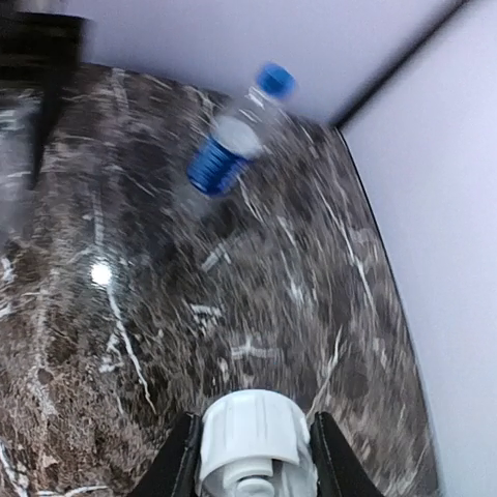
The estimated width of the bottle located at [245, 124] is 2.2 inches.
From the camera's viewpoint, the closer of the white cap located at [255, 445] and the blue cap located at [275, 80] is the white cap.
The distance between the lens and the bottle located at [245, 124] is 13.2 inches.
